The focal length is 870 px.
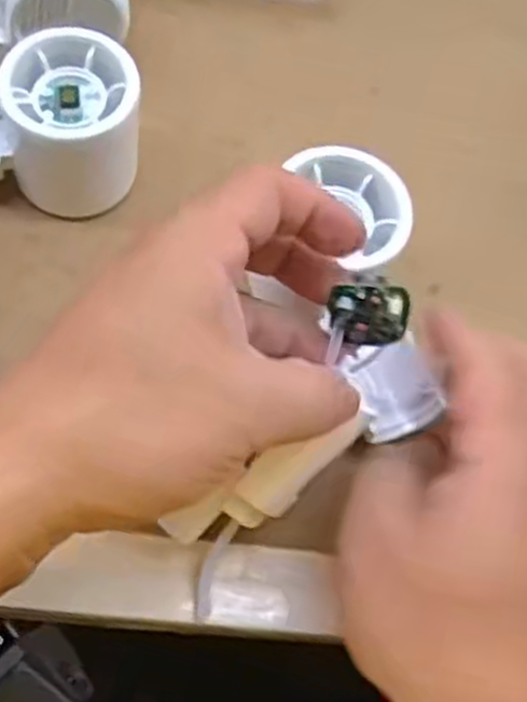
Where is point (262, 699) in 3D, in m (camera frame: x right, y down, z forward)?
(0.000, 0.170, 0.412)

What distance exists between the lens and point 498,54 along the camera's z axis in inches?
18.61

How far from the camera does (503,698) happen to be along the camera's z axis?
25.7cm

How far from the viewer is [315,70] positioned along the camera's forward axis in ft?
1.491

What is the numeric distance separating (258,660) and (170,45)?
30.4cm

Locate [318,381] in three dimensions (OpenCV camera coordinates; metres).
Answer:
(0.016, 0.009, 0.262)

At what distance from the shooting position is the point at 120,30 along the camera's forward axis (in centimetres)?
41.3

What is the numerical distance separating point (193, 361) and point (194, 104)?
228 mm

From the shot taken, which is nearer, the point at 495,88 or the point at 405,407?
the point at 405,407

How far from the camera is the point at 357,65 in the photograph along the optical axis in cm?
46.0

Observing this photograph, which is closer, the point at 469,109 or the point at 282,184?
the point at 282,184

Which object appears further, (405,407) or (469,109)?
(469,109)

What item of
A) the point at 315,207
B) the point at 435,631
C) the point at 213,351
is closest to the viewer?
the point at 213,351

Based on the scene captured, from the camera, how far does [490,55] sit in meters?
0.472

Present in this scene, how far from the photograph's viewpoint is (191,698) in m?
0.404

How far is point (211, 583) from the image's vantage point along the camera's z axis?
1.079ft

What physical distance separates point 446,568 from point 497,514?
23 mm

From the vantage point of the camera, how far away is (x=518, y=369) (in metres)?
0.316

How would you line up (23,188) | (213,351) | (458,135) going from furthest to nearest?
(458,135)
(23,188)
(213,351)

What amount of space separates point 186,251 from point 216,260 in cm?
1.2

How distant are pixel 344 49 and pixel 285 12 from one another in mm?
36

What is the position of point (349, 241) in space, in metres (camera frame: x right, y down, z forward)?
(0.028, -0.036, 0.301)

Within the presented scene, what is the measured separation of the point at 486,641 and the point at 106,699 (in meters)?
0.209
